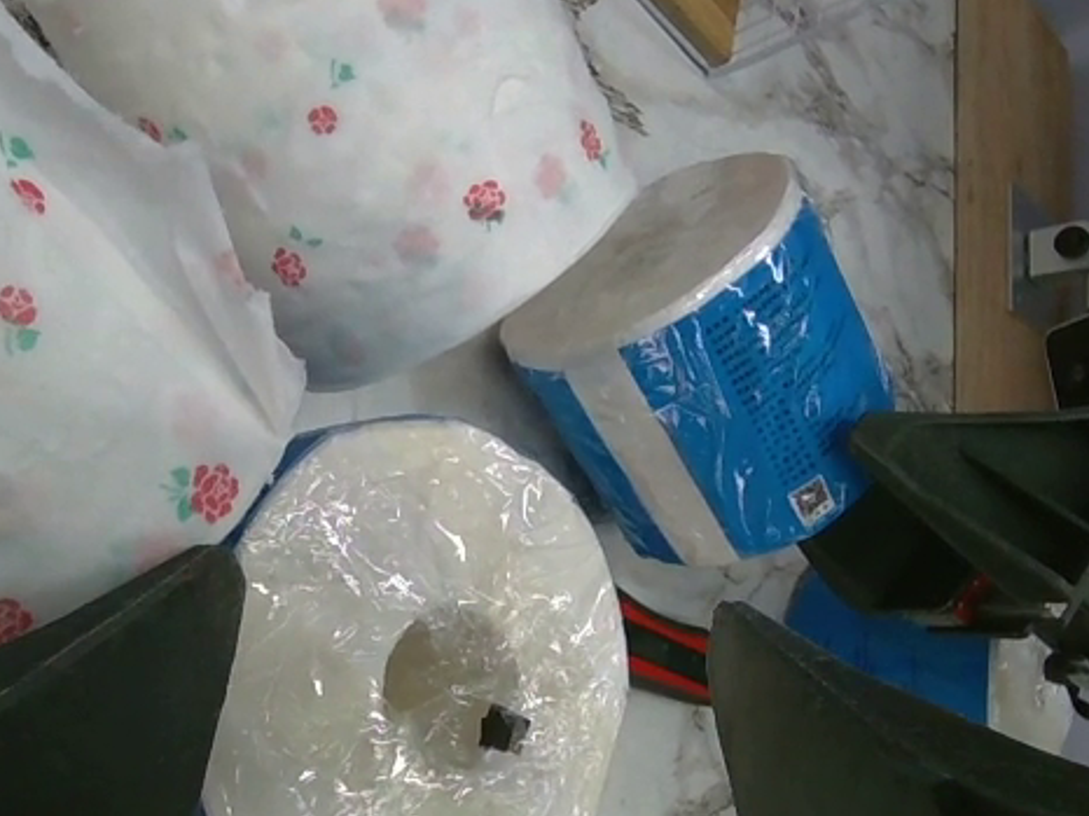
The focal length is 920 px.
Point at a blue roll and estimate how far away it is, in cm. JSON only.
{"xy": [702, 363], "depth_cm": 27.2}
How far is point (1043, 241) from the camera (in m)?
0.680
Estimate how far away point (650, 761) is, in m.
0.395
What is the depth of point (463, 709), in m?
0.183
